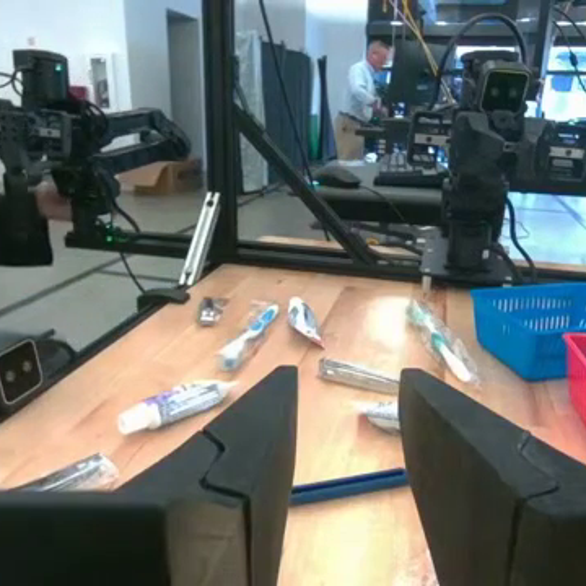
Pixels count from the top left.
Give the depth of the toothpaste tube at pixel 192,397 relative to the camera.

16.9 in

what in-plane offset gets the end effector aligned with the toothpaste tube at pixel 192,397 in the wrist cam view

Left: 4.2 in and down: 6.8 in

